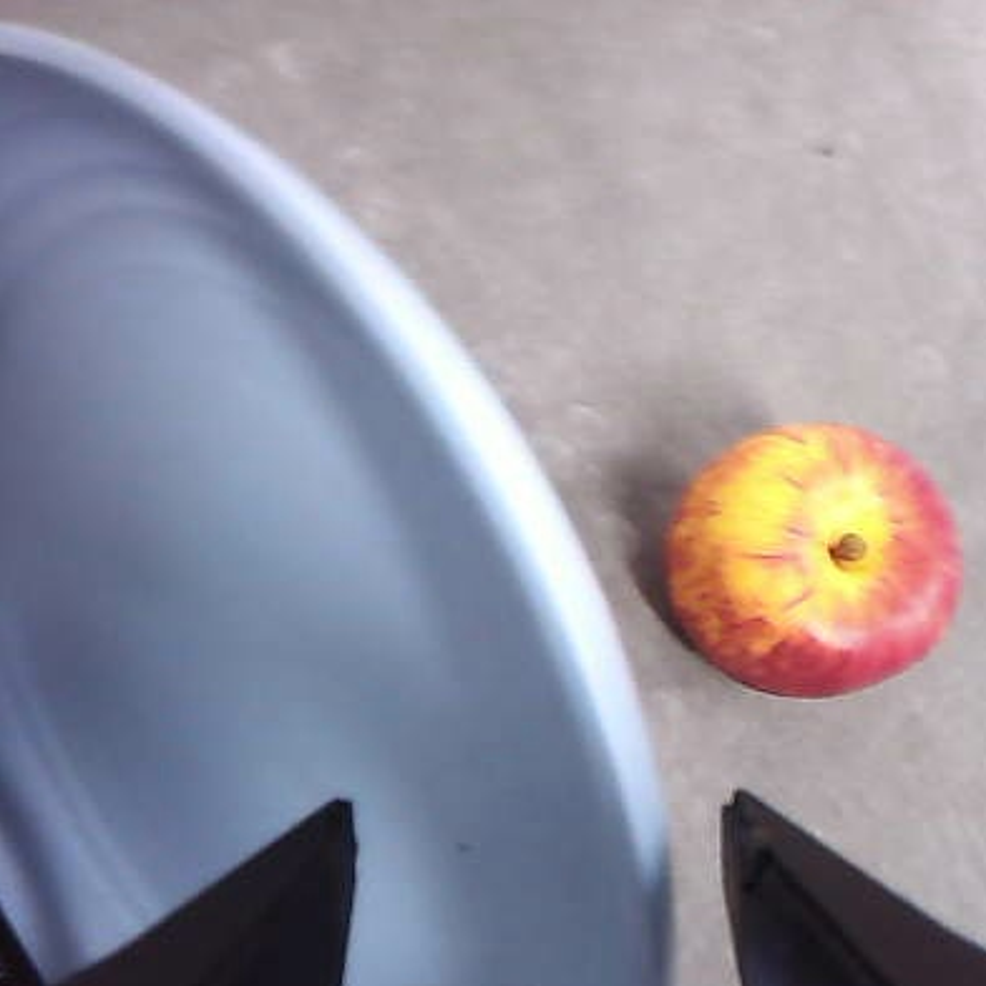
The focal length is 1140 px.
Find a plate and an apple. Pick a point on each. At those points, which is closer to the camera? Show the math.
Plate: at (199, 552), depth ~ 17.7 cm
Apple: at (813, 562), depth ~ 28.5 cm
Depths: 17.7 < 28.5
Answer: plate
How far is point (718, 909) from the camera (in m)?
0.323
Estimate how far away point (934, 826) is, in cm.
35.4
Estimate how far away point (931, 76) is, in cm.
46.4
